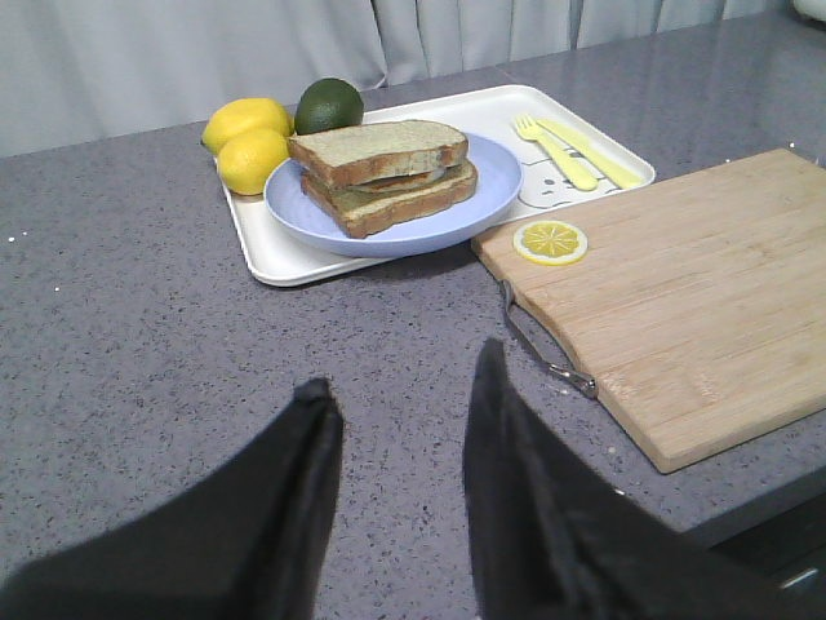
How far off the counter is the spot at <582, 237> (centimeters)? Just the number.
2.0
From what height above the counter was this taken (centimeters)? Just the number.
30.7
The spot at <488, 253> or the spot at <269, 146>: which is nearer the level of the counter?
spot at <488, 253>
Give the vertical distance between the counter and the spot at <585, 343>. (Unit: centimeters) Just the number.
1.7
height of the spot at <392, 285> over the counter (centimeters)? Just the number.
0.0
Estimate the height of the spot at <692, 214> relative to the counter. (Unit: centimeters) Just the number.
1.7
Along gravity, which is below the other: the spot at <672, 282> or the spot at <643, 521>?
spot at <672, 282>
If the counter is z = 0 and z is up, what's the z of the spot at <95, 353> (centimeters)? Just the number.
0.0
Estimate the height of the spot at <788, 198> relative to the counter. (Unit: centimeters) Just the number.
1.8
